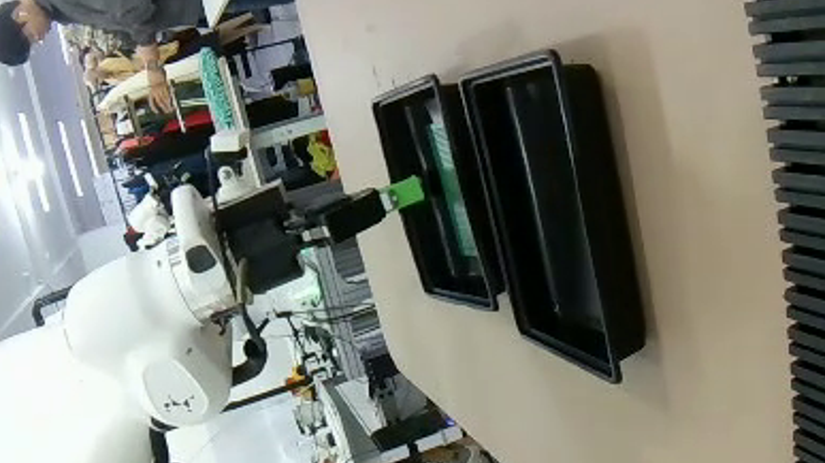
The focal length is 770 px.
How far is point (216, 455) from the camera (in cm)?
294.6
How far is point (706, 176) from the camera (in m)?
0.344
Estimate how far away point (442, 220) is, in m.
0.685
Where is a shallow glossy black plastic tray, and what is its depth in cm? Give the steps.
Location: (431, 107)
Edge pixels: (412, 83), (467, 304)
Apparent size = √((467 - 412)² + (304 - 83)²) = 228 px
Real size ≈ 19.3 cm
Distance = focal length × real size / apparent size = 770 × 19.3 / 228 = 65.2 cm
